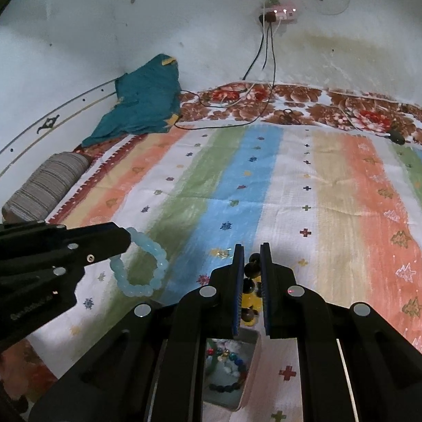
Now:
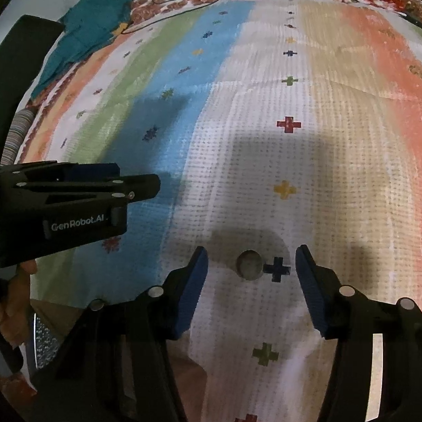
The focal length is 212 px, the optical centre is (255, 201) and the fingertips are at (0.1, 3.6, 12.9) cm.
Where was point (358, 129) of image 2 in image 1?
[339, 235]
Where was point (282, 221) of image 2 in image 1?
[301, 277]
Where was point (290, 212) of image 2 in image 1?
[305, 273]
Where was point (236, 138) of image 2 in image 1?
[279, 237]
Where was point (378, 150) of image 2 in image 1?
[348, 245]
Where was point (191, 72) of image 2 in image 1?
[247, 191]
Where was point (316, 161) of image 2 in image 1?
[317, 250]
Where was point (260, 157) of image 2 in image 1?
[291, 247]
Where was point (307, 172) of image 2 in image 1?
[313, 255]
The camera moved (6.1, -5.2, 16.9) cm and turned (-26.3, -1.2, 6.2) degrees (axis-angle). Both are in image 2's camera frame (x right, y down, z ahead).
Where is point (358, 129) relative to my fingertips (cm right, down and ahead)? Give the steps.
Same point in image 1: (339, 235)
Lens distortion: too large to triangulate
Depth ≈ 15.8 cm
Right of the camera ≈ 8.8 cm
Down from the camera ≈ -6.1 cm
Offset = (right, down, depth) - fingertips = (8.8, -6.1, 15.8) - (0.1, 3.6, 12.9) = (8.7, -9.7, 2.9) cm
If I closed now, would that point be between the fingertips? no
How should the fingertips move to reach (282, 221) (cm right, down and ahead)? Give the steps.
Same point in image 1: (301, 277)
Lens distortion: too large to triangulate
Depth ≈ 14.2 cm
Right of the camera = (x - centre x) · depth / focal length = (282 - 255) · 14.2 / 212 = 1.8 cm
Down from the camera = (y - centre y) · depth / focal length = (221 - 201) · 14.2 / 212 = 1.3 cm
Offset = (right, down, depth) - fingertips = (1.8, 1.3, 14.2) - (0.1, 3.6, 12.9) = (1.7, -2.3, 1.3) cm
If I closed now, would that point be between the fingertips? no
